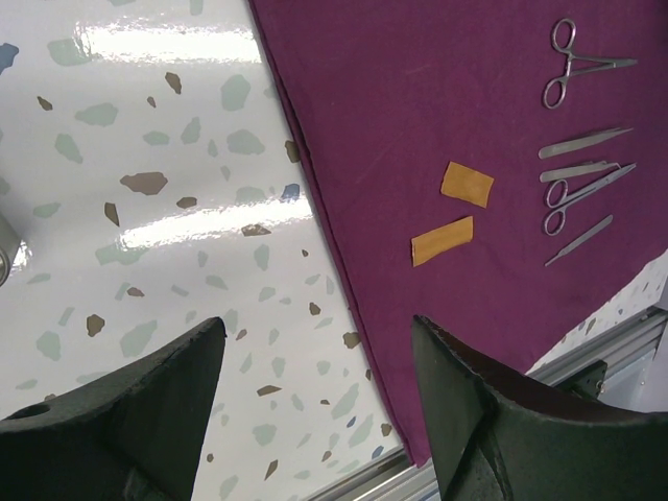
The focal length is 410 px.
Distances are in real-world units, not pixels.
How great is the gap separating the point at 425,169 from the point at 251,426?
22.2cm

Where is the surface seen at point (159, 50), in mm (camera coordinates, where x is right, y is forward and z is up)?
(-84, 186, 94)

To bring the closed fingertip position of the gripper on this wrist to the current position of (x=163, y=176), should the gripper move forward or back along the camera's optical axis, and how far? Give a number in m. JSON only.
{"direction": "forward", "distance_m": 0.057}

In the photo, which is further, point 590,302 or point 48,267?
point 590,302

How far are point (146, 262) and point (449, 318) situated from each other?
25.6 centimetres

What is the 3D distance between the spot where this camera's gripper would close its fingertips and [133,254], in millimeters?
119

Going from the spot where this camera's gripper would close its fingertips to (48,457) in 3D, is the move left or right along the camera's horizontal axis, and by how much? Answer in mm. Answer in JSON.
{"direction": "left", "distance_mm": 33}

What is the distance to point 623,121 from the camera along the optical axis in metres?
0.413

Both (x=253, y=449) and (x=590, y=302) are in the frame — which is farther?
(x=590, y=302)

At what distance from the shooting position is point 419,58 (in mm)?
259

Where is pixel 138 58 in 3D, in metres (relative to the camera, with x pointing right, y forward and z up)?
(-0.092, 0.183, 0.089)

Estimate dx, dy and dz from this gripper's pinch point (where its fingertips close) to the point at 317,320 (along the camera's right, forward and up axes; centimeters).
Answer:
(-0.8, 14.2, -2.3)

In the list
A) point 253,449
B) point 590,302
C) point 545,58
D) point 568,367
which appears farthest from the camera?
point 568,367

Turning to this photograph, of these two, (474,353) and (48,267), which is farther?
(48,267)

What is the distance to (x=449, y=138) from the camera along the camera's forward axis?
11.61 inches

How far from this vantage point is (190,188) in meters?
0.214

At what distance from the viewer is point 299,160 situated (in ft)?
0.792

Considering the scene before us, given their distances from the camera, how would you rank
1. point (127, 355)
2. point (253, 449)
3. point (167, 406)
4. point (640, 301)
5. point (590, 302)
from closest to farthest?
point (167, 406)
point (127, 355)
point (253, 449)
point (590, 302)
point (640, 301)

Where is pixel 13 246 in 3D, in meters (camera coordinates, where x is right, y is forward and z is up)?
(-0.148, 0.181, 0.003)

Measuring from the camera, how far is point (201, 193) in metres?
0.218

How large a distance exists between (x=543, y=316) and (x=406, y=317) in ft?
0.708

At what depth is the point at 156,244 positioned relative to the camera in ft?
0.703

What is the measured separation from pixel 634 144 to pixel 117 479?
53.9cm

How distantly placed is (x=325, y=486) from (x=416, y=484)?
0.132m

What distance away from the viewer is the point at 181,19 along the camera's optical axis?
0.612 feet

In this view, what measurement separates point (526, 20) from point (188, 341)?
0.323m

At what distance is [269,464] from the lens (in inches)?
12.27
